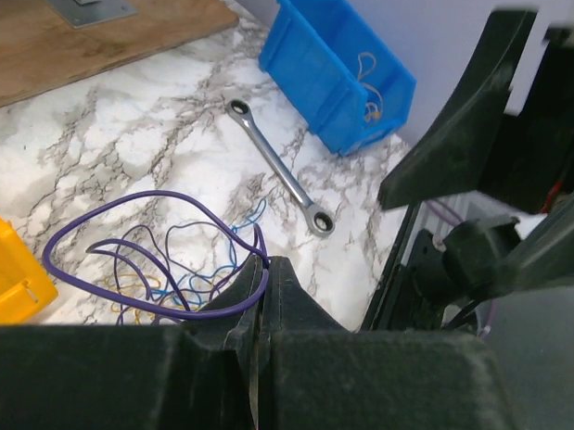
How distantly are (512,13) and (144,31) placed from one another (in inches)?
18.36

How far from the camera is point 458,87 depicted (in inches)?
7.69

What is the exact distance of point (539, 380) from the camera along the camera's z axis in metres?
0.517

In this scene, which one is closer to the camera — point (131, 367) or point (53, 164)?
point (131, 367)

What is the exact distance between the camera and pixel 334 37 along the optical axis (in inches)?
24.97

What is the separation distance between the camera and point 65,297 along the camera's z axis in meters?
0.306

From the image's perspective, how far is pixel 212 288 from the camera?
0.370 m

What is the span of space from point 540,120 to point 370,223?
13.52 inches

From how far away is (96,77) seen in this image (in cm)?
43.7

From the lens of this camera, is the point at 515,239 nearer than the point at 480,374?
No

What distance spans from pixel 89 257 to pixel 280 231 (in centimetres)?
20.9

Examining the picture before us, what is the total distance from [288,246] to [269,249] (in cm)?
2.7

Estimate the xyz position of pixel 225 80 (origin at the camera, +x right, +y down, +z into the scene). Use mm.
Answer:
(-91, -201, 542)

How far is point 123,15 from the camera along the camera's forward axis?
491 mm

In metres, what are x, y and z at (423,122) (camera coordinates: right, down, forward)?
(0.252, -0.171, 0.673)

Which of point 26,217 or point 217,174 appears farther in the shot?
point 217,174

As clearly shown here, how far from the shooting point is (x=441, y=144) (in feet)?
0.617

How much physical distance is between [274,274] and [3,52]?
44.1cm

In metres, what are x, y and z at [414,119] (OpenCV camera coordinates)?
(0.238, -0.178, 0.675)

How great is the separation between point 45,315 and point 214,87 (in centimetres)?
36.4

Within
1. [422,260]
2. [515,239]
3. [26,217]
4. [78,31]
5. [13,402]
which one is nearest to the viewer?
[13,402]

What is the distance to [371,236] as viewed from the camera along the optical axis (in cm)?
51.4

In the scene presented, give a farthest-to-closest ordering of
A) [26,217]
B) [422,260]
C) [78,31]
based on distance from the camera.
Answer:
[422,260] → [78,31] → [26,217]
